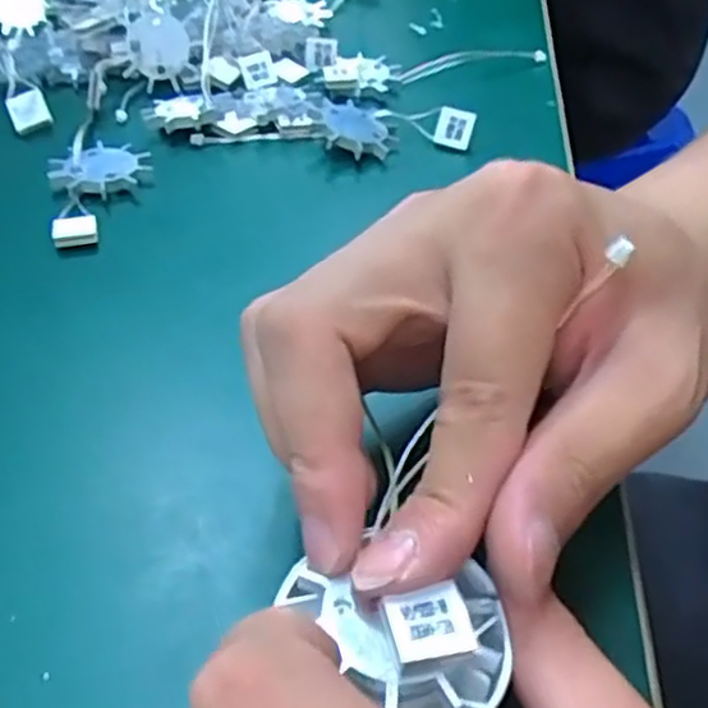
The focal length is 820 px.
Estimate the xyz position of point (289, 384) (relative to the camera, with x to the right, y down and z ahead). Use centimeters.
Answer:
(-1.3, 0.6, 17.0)

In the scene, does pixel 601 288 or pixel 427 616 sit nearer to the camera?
pixel 427 616

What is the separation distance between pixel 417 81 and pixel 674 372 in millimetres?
264

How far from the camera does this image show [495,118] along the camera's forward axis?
42.9 cm

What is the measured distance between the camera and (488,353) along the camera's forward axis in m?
0.17

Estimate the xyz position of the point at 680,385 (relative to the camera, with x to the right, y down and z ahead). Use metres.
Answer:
(0.072, 0.007, 0.183)

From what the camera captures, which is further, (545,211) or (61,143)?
(61,143)

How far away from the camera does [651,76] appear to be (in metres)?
0.86

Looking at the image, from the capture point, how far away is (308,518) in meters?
0.17

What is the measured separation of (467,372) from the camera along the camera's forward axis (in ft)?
0.57

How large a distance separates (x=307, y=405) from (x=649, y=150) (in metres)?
0.92

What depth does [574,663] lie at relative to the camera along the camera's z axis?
0.16 metres

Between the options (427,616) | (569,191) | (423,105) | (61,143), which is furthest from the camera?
(423,105)

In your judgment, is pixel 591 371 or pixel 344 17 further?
pixel 344 17

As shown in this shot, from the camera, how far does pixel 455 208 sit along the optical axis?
0.19 meters

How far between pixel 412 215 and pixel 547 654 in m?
0.10

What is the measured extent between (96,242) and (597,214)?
19.4cm

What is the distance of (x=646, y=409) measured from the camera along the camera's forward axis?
0.18 m

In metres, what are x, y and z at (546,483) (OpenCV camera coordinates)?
(0.039, 0.026, 0.165)

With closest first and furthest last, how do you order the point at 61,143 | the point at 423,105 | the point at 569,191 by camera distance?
the point at 569,191, the point at 61,143, the point at 423,105

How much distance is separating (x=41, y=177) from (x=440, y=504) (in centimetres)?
24.2

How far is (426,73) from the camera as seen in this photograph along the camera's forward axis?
16.07 inches

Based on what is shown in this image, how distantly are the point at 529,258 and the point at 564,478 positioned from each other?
0.05 metres
